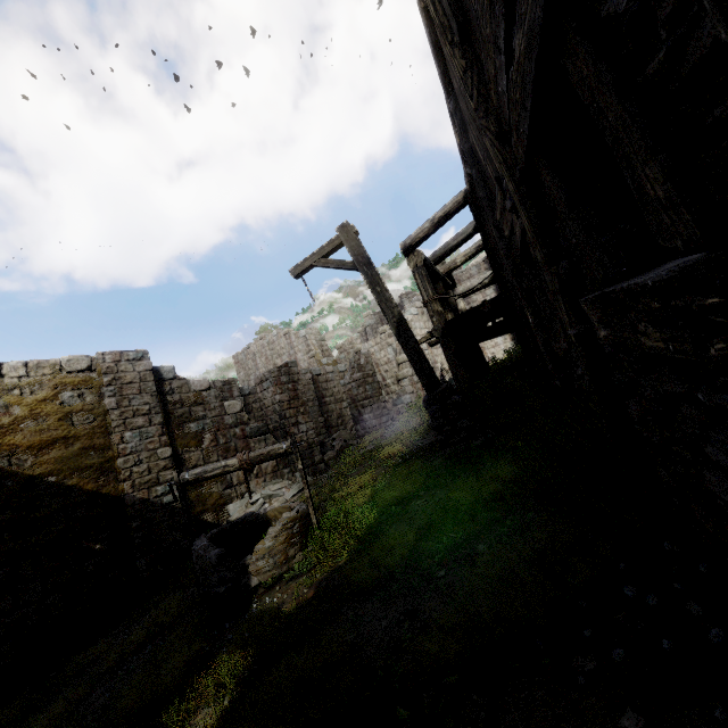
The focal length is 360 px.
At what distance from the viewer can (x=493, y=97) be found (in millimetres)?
2668

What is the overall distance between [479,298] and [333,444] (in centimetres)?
1469

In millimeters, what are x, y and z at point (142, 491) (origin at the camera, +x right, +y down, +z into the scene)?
(-5997, 3469, 9867)

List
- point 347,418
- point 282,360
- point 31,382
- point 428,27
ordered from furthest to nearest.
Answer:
1. point 282,360
2. point 347,418
3. point 31,382
4. point 428,27

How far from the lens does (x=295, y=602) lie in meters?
4.11

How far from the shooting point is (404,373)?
2059 cm

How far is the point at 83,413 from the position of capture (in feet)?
32.0

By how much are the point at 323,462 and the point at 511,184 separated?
12.9 meters

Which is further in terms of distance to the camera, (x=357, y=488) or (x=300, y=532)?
(x=357, y=488)

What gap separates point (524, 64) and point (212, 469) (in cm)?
670

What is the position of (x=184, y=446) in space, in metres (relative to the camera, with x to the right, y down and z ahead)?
(-5.53, 2.54, 11.23)

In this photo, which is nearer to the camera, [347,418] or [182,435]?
[182,435]

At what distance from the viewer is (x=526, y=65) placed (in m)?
1.50

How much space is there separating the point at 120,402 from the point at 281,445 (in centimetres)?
637

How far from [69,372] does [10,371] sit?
115cm

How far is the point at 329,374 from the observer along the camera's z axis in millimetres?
23297

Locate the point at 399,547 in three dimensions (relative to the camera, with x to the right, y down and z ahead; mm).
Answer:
(364, 1865, 3695)

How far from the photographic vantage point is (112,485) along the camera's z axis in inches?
382

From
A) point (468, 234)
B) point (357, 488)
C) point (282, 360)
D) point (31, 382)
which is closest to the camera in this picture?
point (357, 488)

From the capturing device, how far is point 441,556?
3.42 m

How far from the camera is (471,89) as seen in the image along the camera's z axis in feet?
9.80

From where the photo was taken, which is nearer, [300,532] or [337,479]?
[300,532]

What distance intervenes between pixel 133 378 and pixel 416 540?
32.7ft
